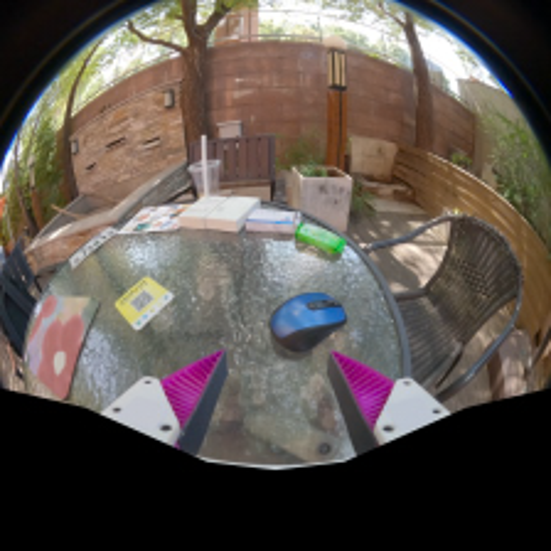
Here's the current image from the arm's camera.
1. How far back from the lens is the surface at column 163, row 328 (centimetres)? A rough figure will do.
25 centimetres.
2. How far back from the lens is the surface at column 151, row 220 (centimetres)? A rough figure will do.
49 centimetres.
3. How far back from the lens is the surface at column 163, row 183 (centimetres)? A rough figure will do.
199 centimetres.
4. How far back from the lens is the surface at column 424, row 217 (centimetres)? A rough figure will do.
220 centimetres.
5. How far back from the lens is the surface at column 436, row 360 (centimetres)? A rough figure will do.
52 centimetres.
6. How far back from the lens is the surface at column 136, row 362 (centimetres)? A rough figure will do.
20 centimetres.
